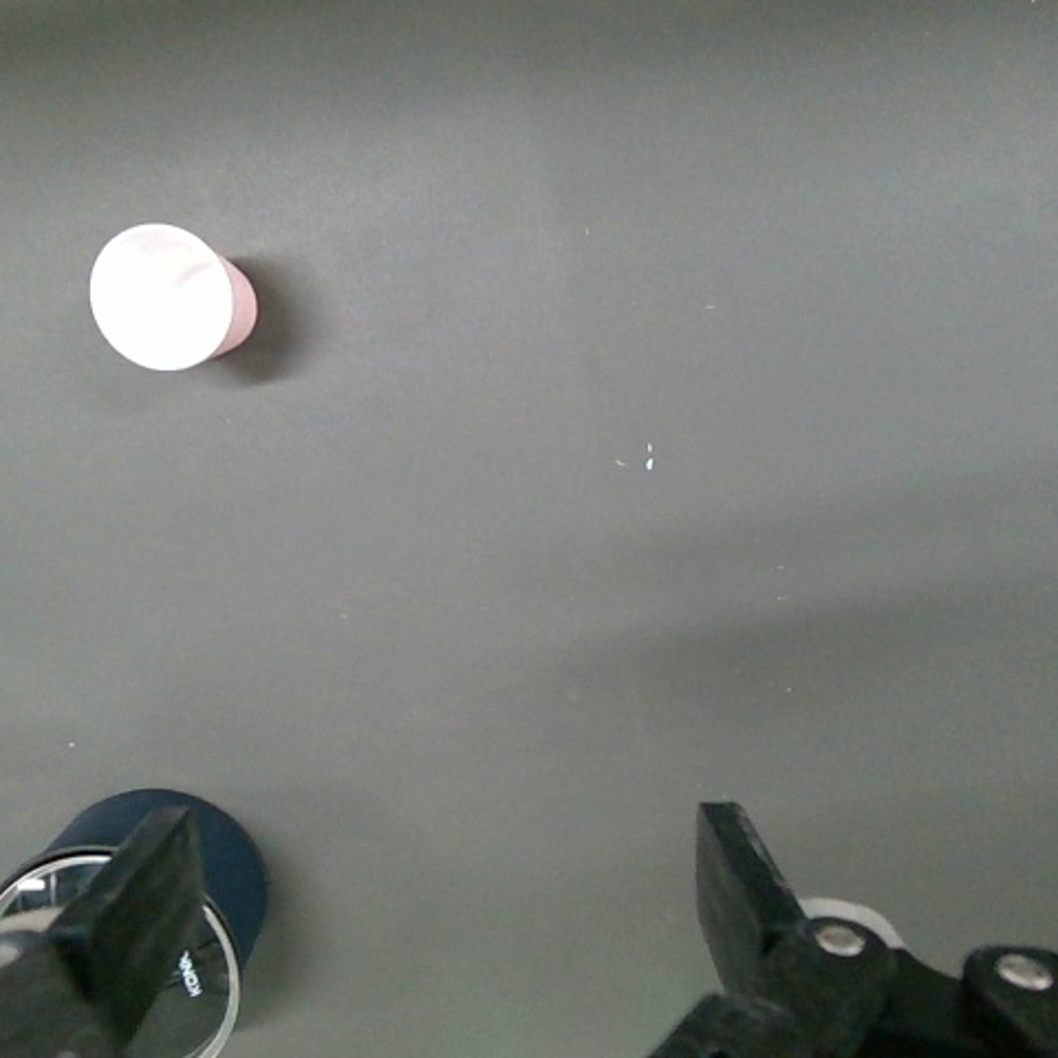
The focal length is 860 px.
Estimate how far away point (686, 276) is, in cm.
52.2
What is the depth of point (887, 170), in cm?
50.6
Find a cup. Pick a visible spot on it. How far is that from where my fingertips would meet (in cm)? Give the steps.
Where the fingertips would meet: pixel (452, 861), depth ≈ 16.4 cm
Cup: pixel (173, 307), depth ≈ 47.5 cm
Ahead = object depth - fingertip depth = 47.5 - 16.4 = 31.1 cm
Right of the fingertips ≈ -17.6 cm
Down from the fingertips ≈ -19.1 cm
Straight-line distance = √(ahead² + right² + down²) = √(31.1² + (-17.6)² + (-19.1)²) = 40.5 cm
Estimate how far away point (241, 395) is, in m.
0.544
